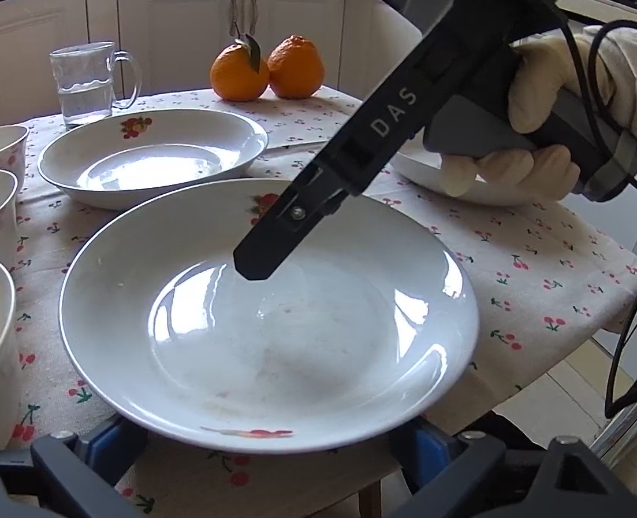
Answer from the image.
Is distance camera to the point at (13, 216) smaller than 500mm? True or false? true
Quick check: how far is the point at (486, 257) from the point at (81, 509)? Estimated: 272mm.
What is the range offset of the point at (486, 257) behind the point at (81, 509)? 220mm.
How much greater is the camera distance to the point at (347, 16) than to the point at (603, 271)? I'd say 1040mm.
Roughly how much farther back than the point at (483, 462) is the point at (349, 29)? 1261mm.
